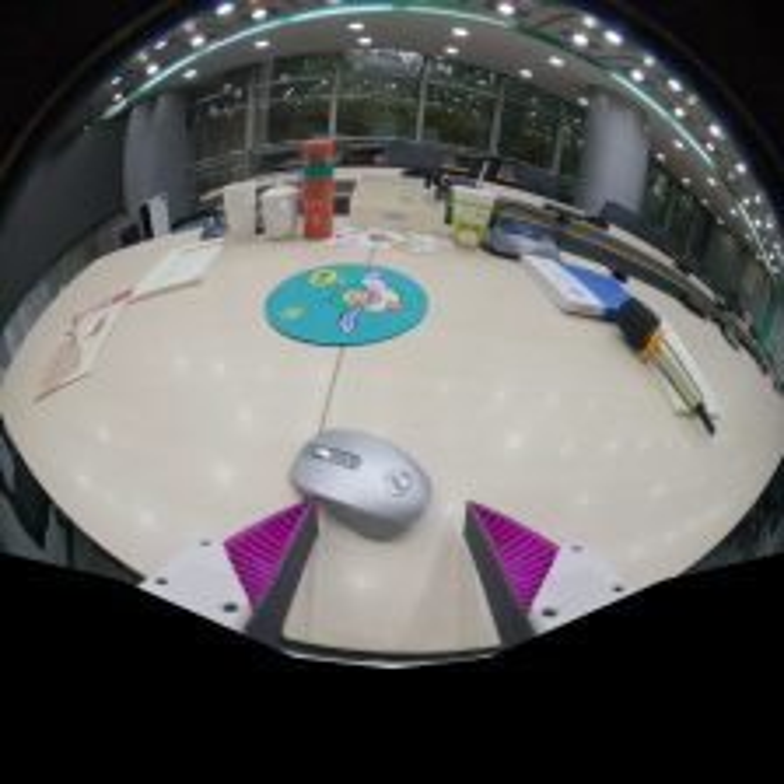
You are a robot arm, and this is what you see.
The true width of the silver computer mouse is 0.055m.
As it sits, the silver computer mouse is 0.034m tall.
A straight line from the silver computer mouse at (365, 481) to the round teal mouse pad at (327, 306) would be 0.261m long.
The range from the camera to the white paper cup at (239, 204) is 0.499m.
